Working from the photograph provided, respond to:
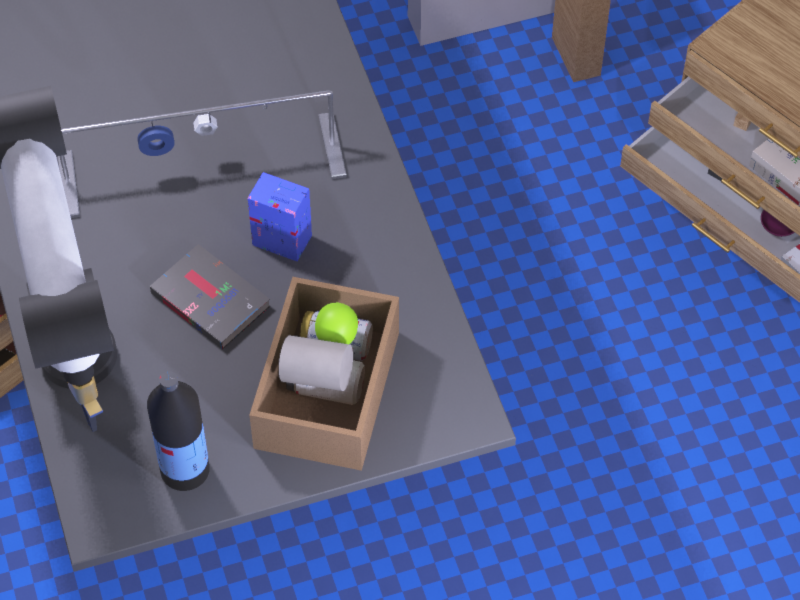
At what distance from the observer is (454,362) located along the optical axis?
369.7 centimetres

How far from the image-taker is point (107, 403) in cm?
364.7

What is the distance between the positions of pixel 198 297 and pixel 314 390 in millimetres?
315

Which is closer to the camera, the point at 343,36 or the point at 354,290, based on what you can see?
the point at 354,290

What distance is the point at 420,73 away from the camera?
5.24m

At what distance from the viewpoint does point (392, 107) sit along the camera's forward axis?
5174 mm

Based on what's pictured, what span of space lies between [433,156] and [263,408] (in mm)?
1661

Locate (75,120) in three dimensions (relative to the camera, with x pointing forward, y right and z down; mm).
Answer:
(4008, -650, -360)

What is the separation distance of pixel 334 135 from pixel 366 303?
1.530 feet

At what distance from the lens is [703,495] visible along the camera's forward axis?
4554 mm

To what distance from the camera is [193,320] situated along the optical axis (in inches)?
146.39

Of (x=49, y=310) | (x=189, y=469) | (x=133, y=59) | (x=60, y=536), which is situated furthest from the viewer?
(x=60, y=536)

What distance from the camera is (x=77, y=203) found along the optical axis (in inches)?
152.79

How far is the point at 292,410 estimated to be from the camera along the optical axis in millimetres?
3636

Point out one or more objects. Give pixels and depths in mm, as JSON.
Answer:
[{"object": "nut", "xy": [205, 125], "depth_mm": 3873}, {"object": "box", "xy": [280, 216], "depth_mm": 3716}]

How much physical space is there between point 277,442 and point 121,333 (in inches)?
15.65

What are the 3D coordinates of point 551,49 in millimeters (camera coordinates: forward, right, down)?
(5283, 400, -662)

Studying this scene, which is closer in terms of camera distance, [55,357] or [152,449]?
[55,357]
